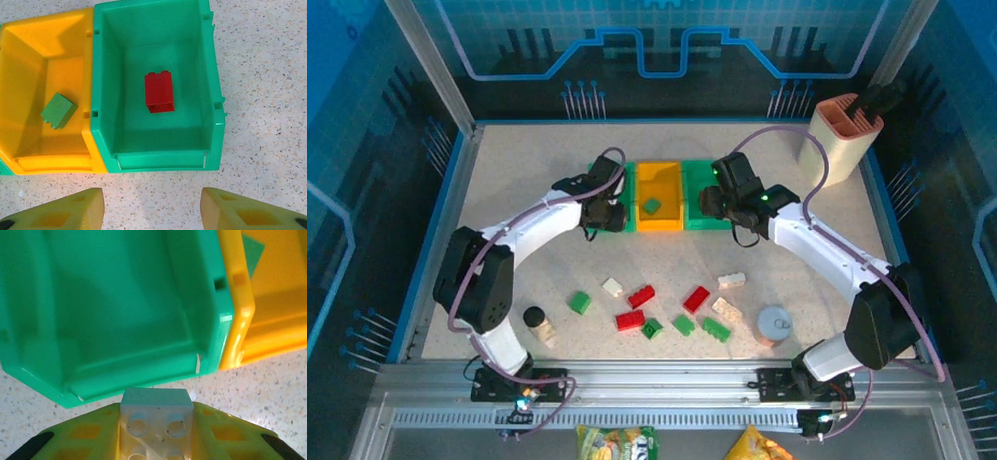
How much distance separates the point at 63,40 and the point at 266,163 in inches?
11.37

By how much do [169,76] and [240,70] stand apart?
94 mm

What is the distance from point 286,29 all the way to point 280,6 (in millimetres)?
34

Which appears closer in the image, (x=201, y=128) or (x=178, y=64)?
(x=201, y=128)

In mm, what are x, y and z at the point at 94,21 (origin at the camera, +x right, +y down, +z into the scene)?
(-63, -99, 222)

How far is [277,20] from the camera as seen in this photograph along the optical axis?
10.75 inches

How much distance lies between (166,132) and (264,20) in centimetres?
19.5

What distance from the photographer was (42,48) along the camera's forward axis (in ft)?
0.929

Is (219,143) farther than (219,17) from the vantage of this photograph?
No

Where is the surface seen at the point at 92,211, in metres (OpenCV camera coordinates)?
(-0.023, 0.036, 0.076)

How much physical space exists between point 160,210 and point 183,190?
0.117 ft

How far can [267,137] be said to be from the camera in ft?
0.793

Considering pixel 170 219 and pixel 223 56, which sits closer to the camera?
pixel 170 219

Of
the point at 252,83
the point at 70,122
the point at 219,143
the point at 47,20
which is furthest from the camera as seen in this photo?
the point at 70,122

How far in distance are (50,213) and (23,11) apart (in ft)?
1.302

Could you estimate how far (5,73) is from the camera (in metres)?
0.237

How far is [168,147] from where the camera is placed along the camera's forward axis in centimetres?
25.3

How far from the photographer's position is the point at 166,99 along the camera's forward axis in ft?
0.770

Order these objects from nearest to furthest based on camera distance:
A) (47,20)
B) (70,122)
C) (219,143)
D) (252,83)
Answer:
(219,143)
(47,20)
(252,83)
(70,122)

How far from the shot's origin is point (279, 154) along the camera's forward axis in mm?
235

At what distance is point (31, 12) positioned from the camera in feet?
1.133

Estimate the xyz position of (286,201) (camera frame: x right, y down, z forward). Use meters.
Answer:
(0.144, 0.094, 0.223)

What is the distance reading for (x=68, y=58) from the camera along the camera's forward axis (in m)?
0.307
